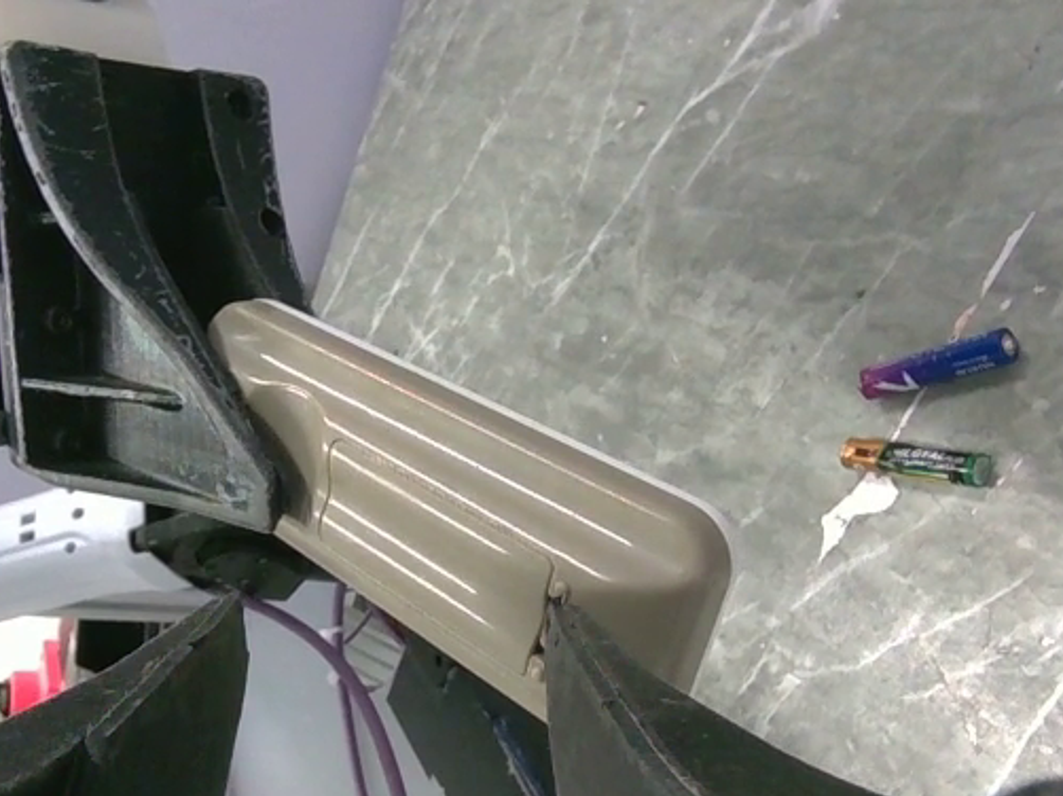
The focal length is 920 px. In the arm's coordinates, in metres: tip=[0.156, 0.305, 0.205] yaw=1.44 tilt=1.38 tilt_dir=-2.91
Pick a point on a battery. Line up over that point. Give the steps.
Battery: pixel (985, 350)
Spot straight below the gripper: (1051, 679)
Offset right in the picture ≈ 0.006 m (measured parallel to the ground, though from here the point appears left of the landing spot)
Offset up in the picture ≈ 0.088 m
Picture right, in the arm's axes = (cos(yaw), sin(yaw)) = (cos(1.44), sin(1.44)) = (0.130, 0.991)
Picture up, in the arm's axes = (-sin(yaw), cos(yaw)) = (-0.991, 0.130)
Move = offset right × picture right + offset up × picture up = 0.006 × (0.130, 0.991) + 0.088 × (-0.991, 0.130) = (-0.086, 0.017) m
Target = tip + move = (0.156, 0.305) + (-0.086, 0.017) = (0.070, 0.322) m
Distance to move = √((-0.086)² + 0.017²) = 0.088 m
Lined up before the move (within 0.02 m)? 0.088 ≥ 0.02, so no
